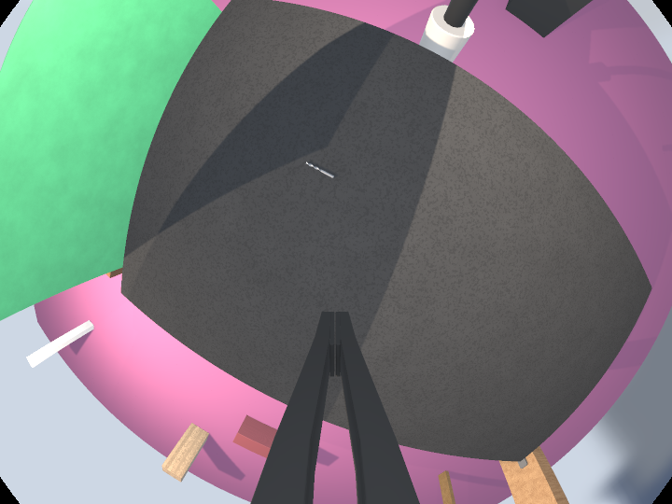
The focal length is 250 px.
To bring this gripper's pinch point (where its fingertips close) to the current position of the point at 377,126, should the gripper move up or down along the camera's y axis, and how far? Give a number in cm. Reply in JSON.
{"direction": "up", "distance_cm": 25.2}

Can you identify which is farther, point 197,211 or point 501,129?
point 197,211

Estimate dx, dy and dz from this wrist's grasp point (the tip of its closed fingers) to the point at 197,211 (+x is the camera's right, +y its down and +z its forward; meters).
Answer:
(-0.277, -0.123, 0.313)

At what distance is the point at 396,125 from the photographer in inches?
14.92

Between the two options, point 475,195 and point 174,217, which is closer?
point 475,195

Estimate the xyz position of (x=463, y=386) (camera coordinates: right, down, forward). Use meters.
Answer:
(0.298, 0.316, 0.479)

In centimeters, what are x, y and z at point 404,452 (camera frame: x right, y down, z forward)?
(60.6, 177.0, 167.3)

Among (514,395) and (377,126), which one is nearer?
(377,126)

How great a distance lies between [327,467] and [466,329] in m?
2.396

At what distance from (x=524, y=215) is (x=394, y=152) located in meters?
0.280

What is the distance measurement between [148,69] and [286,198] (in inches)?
19.66

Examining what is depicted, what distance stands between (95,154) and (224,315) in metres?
0.500

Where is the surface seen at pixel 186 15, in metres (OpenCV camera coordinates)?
(-0.368, -0.581, 0.339)

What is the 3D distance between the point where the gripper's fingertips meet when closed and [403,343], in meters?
0.384

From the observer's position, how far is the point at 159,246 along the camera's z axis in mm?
476

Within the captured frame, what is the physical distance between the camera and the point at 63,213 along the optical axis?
0.327 metres

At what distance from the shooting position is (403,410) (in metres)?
0.507

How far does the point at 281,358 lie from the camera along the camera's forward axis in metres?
0.502

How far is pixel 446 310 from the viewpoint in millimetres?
441

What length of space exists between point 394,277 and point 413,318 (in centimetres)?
9.3

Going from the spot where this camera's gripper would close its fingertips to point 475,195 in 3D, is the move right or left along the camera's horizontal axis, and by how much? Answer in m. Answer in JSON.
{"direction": "right", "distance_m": 0.247}

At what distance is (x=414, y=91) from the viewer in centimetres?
36.1

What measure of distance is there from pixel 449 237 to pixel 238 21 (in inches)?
24.59

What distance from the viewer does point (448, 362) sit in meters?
0.467

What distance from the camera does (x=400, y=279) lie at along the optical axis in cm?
43.7
